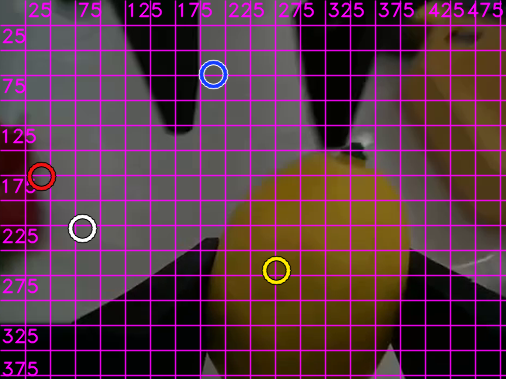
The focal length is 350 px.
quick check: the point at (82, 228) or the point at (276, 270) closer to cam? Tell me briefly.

The point at (276, 270), it seems.

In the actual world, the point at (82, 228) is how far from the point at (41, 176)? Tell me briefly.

~0.042 m

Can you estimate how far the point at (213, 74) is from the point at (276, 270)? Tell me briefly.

About 0.258 m, straight-line.

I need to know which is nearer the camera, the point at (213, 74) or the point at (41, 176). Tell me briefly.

The point at (41, 176), by the look of it.

